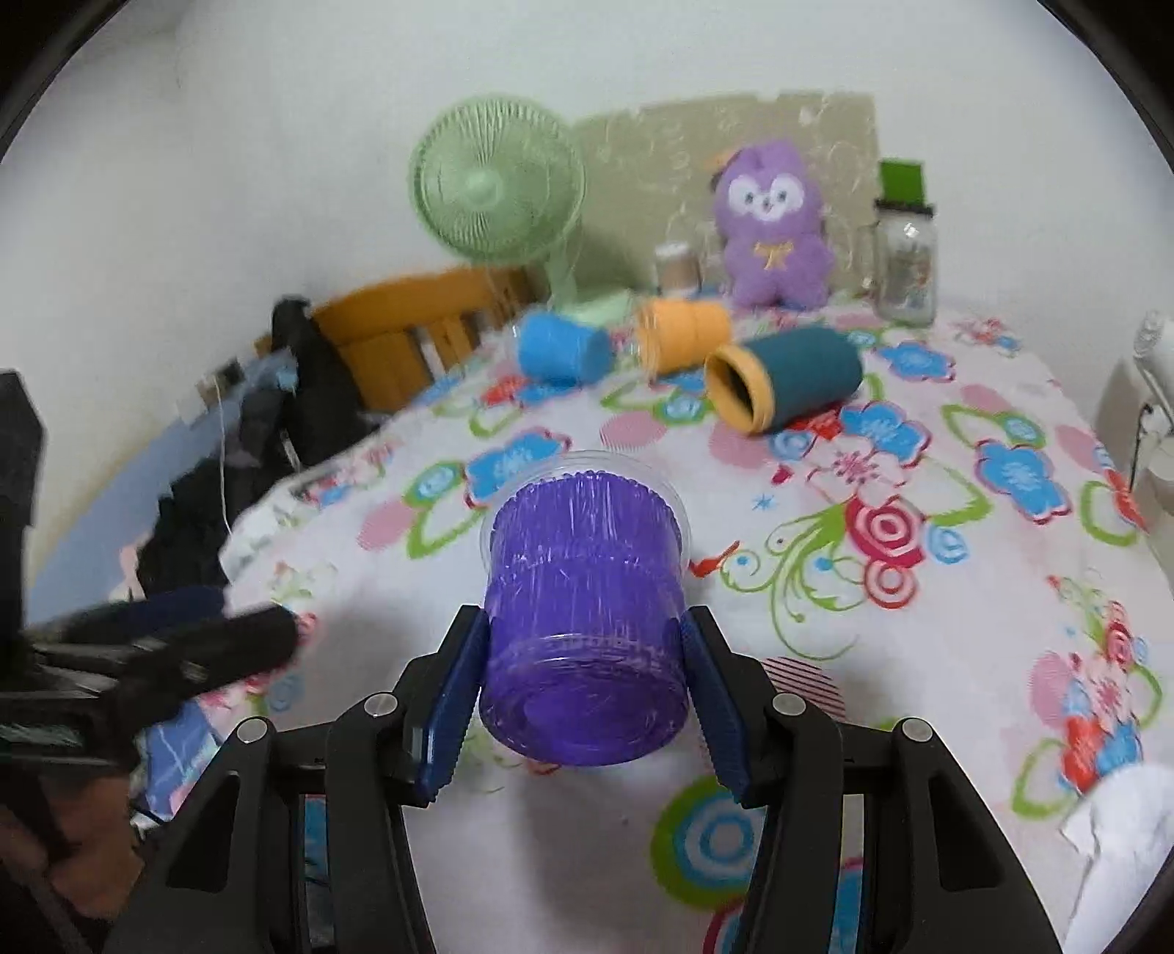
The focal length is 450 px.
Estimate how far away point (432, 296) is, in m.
0.735
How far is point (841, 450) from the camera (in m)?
0.257
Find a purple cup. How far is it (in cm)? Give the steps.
Pixel: (585, 551)
Edges: (486, 608), (684, 608)
Size in the image = 684 - 486 = 198 px
Real size ~ 5.6 cm
Distance = focal length * real size / size in the image = 450 * 5.6 / 198 = 12.7 cm
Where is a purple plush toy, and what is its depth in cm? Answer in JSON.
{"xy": [768, 207], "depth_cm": 40.6}
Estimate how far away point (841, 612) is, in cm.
17.6
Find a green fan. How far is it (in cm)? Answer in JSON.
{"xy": [499, 177], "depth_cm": 38.4}
